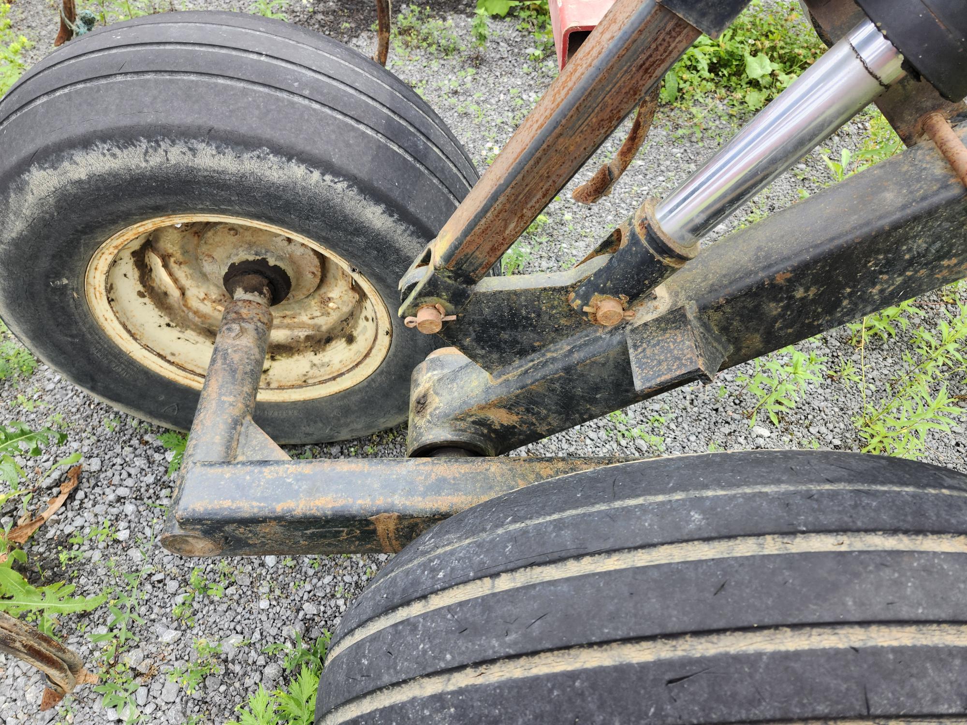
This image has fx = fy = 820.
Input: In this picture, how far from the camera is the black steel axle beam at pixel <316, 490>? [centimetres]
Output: 84.7cm.
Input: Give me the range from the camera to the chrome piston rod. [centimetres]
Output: 64.9cm.
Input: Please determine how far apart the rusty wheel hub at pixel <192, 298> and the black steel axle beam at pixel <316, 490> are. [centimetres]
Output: 53.6cm.
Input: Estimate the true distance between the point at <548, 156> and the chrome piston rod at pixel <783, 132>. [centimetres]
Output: 19.3cm.
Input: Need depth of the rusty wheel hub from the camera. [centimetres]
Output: 125.0cm.
